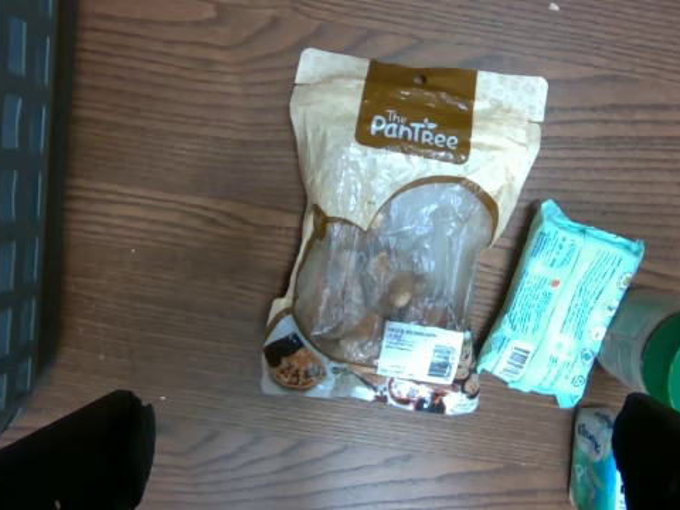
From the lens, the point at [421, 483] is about 13.1 inches away.
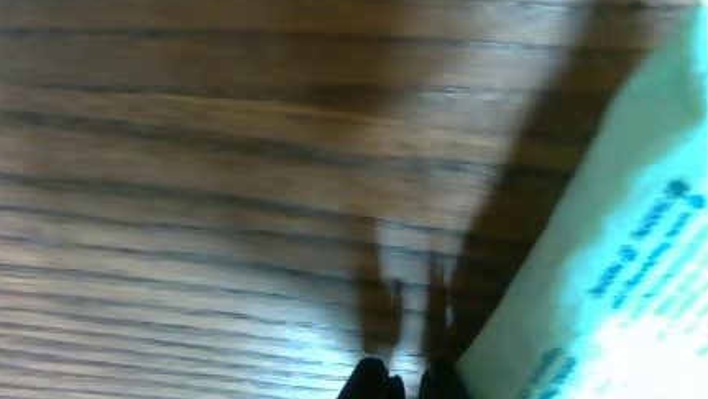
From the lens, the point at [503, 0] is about 2.6 inches away.
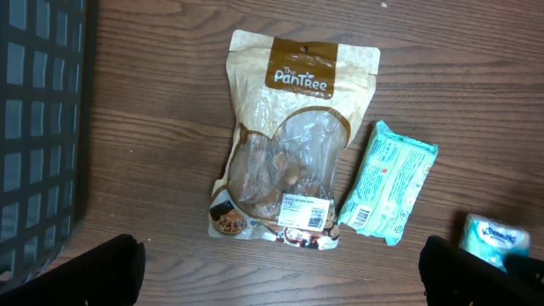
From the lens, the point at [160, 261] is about 12.9 inches away.
